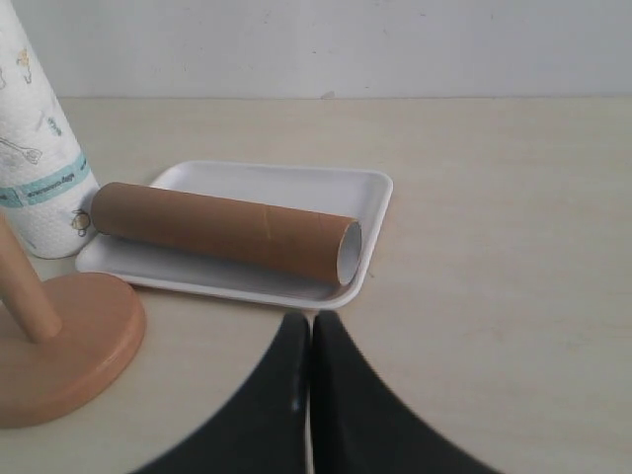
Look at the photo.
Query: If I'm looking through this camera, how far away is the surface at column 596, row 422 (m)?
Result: 0.275 m
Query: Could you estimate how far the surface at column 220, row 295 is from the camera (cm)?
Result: 39.0 cm
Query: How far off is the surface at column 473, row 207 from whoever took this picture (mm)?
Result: 453 mm
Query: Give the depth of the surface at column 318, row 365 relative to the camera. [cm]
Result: 9.3 cm
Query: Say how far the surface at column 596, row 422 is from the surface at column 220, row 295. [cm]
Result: 26.5 cm
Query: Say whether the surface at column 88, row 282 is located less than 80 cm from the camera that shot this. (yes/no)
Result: Yes
